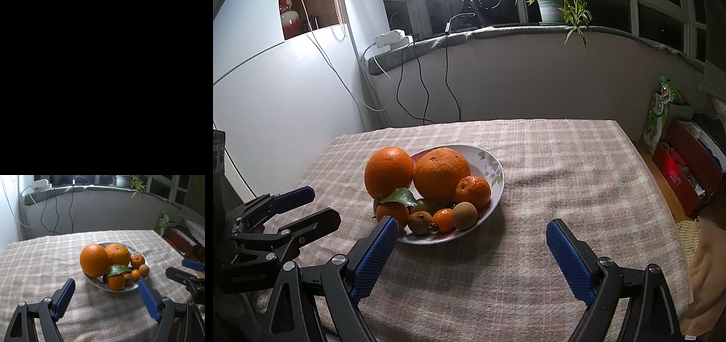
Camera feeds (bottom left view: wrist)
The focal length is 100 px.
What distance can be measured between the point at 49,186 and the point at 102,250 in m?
0.62

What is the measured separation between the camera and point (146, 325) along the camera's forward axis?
159 mm

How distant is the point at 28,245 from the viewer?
327 mm

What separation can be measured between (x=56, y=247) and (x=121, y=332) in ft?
1.07

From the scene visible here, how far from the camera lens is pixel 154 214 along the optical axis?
769mm

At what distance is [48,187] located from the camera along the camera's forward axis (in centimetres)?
45.4

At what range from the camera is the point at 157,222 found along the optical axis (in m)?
0.85

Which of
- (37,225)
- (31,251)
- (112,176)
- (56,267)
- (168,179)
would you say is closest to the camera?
(56,267)

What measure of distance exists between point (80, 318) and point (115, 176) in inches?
58.80

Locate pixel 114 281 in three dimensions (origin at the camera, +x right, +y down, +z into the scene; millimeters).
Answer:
(22, 44, 182)

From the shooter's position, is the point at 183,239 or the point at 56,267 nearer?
the point at 56,267

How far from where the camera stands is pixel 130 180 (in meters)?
0.55

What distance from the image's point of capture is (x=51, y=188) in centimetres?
45.4

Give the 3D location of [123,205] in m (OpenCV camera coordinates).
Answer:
(0.153, -0.394, 0.648)

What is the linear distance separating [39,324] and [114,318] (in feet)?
0.53

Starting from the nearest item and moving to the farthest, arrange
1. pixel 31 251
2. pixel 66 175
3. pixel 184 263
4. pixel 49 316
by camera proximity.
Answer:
1. pixel 49 316
2. pixel 184 263
3. pixel 31 251
4. pixel 66 175

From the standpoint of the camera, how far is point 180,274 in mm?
109

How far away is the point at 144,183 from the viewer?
119.7cm

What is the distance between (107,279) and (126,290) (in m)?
0.05

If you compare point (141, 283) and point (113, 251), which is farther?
point (113, 251)

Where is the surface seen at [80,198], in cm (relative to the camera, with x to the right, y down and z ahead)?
(-14.9, -37.9, 53.6)

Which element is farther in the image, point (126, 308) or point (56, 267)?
point (56, 267)

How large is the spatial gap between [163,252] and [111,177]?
1274mm
